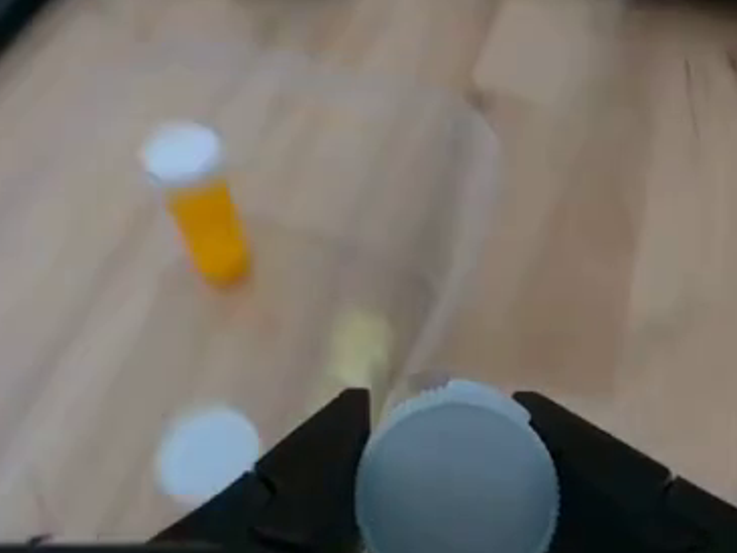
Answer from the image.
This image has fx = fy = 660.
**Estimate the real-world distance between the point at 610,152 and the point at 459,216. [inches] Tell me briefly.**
The 3D distance between the point at 610,152 and the point at 459,216 comes to 3.2 inches.

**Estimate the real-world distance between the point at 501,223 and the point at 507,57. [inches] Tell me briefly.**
The 3D distance between the point at 501,223 and the point at 507,57 comes to 4.3 inches.

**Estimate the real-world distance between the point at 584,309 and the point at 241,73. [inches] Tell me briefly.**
The 3D distance between the point at 584,309 and the point at 241,73 comes to 8.3 inches.

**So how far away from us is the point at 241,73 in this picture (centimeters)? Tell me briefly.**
In camera coordinates, the point at 241,73 has a depth of 34.7 centimeters.

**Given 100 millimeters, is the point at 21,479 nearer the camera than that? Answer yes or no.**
no

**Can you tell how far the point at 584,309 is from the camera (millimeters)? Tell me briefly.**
The range from the camera to the point at 584,309 is 259 millimeters.

